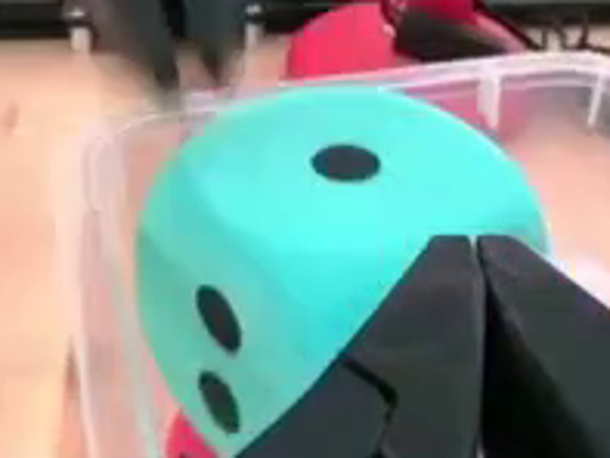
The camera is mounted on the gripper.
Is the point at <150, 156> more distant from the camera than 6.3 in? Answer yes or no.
yes
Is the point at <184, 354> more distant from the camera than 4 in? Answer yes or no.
yes
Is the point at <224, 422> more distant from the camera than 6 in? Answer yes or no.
yes
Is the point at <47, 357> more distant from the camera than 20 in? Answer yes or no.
no
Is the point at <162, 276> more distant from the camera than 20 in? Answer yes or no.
no
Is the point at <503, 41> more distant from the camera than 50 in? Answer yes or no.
no
